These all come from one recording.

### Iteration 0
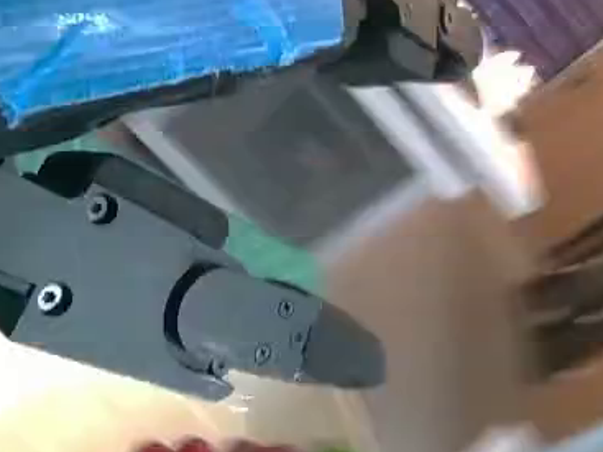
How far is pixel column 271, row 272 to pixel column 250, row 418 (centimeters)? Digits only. 15.3

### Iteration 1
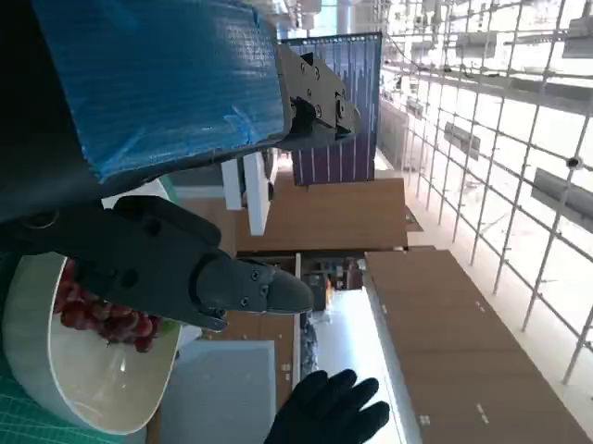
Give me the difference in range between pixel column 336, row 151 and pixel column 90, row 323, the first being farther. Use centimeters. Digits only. 120.7
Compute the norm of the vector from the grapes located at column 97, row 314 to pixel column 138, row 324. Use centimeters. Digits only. 4.1
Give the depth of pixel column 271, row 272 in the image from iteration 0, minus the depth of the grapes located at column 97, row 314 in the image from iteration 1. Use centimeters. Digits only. 19.6
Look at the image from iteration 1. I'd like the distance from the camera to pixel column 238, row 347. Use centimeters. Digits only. 112.8
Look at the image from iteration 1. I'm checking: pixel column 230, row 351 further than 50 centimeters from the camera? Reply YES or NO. YES.
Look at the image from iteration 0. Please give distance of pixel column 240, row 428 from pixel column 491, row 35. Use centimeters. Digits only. 116.9
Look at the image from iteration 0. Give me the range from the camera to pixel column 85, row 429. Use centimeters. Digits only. 29.9
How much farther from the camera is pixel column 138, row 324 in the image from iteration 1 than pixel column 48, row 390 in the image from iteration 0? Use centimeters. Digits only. 4.8
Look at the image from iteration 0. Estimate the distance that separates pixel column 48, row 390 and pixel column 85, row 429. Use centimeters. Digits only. 2.4
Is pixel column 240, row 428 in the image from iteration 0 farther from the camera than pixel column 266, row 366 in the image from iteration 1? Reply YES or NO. NO.
